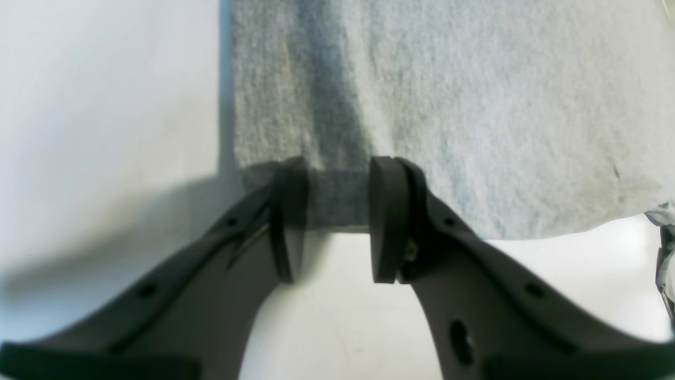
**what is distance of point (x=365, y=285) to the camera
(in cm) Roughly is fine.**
That's 12 cm.

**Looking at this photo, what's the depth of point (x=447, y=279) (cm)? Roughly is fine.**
Approximately 7 cm.

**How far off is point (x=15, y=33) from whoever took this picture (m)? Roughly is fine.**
Around 0.09 m.

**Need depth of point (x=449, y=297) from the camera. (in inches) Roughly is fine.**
I'd estimate 3 in.

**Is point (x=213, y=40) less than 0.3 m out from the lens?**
Yes

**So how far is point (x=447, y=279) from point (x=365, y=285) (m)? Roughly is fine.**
0.05 m

